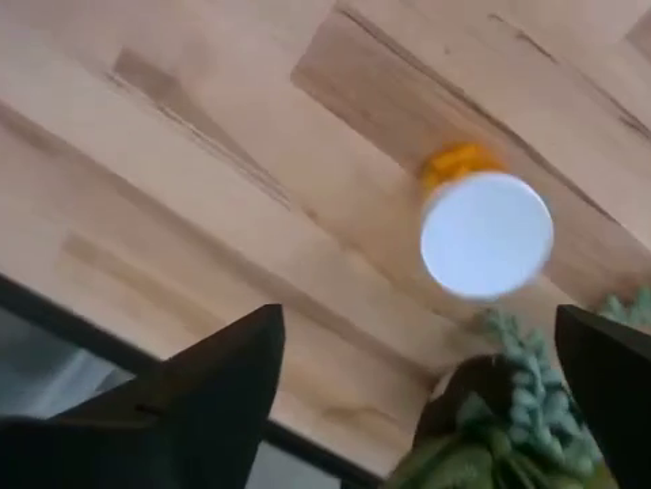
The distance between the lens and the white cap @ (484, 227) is 5.8in.
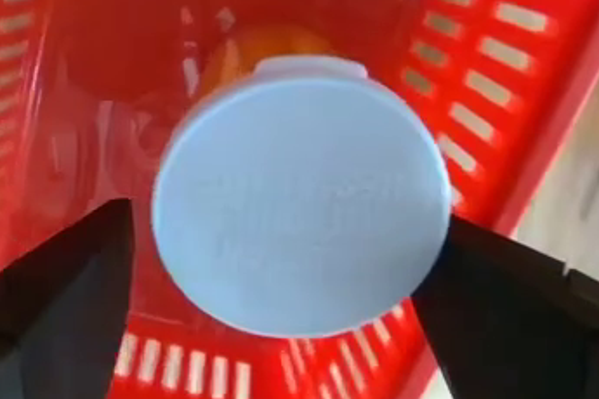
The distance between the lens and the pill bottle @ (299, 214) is 3.1in.
